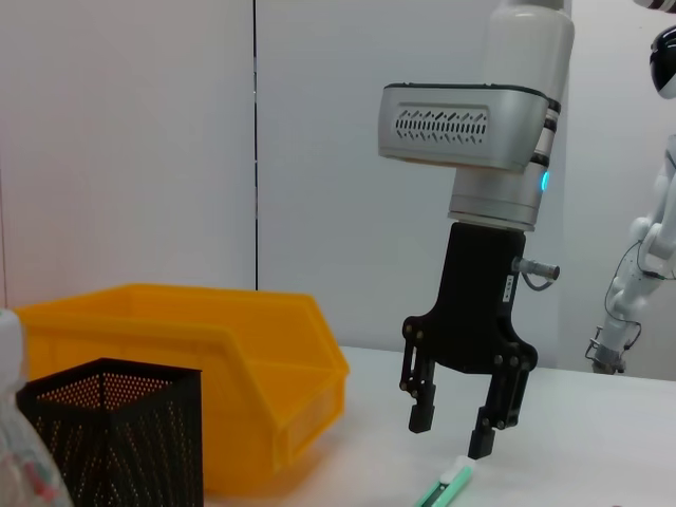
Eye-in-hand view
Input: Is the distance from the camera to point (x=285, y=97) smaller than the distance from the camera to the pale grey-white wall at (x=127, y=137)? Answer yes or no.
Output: No
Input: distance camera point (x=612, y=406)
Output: 62.9 centimeters
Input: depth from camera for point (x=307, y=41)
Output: 83.7 centimeters
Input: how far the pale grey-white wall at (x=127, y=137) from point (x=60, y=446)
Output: 41.3 centimeters
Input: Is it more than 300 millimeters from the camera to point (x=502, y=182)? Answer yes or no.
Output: Yes
